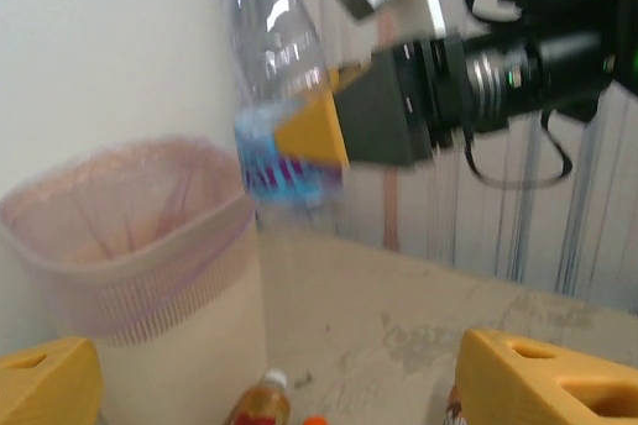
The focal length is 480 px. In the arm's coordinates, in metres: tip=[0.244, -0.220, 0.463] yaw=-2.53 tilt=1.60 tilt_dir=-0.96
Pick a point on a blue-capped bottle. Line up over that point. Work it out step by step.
Blue-capped bottle: pixel (278, 56)
Going straight down, the gripper lands: below the image
Offset right in the image ≈ 0.007 m
Offset up in the image ≈ 0.184 m
Image right, in the arm's axes = (cos(yaw), sin(yaw)) = (cos(-2.53), sin(-2.53)) = (-0.819, -0.574)
Image up, in the arm's axes = (-sin(yaw), cos(yaw)) = (0.574, -0.819)
Move = offset right × image right + offset up × image up = 0.007 × (-0.819, -0.574) + 0.184 × (0.574, -0.819) = (0.100, -0.155) m
Goal = tip + move = (0.244, -0.220) + (0.100, -0.155) = (0.344, -0.375) m
Distance to move = √(0.100² + (-0.155)²) = 0.184 m
Already lined up (within 0.02 m)? 0.184 ≥ 0.02, so no
